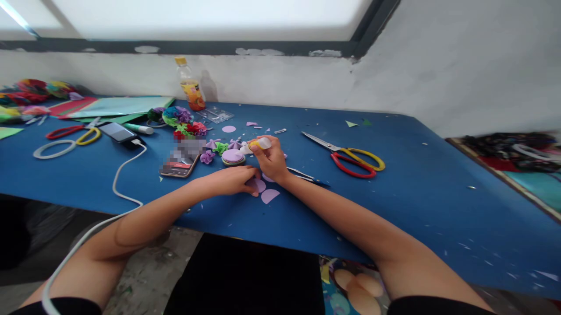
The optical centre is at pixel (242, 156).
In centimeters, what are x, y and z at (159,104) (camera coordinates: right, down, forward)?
(-34.9, -29.1, 58.1)

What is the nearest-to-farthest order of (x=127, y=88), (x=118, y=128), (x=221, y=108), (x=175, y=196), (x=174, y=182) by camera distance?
(x=175, y=196) → (x=174, y=182) → (x=118, y=128) → (x=221, y=108) → (x=127, y=88)

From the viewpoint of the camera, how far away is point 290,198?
0.290m

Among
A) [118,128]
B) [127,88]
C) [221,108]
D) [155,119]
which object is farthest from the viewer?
[127,88]

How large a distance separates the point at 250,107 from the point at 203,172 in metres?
0.406

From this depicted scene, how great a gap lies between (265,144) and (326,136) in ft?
0.904

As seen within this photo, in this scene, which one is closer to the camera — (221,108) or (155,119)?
(155,119)

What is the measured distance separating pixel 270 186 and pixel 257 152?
11.2 centimetres

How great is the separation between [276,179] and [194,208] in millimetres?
186

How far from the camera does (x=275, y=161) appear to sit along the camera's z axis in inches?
10.68

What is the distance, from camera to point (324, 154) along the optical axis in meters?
0.373

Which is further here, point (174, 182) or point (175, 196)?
point (174, 182)

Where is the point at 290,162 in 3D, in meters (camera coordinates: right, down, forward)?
(0.125, 0.021, 0.360)

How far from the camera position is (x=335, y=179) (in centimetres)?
31.8

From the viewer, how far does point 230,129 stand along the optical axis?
463mm

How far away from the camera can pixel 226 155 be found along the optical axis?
0.339 metres

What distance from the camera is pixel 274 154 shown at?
271 mm

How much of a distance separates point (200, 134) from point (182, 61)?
290 millimetres

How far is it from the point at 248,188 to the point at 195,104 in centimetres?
46.7

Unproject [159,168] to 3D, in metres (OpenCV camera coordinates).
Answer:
(-0.205, 0.039, 0.344)

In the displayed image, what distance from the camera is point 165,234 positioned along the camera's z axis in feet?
3.009

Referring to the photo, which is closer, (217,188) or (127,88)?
(217,188)

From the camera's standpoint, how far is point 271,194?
0.299 meters
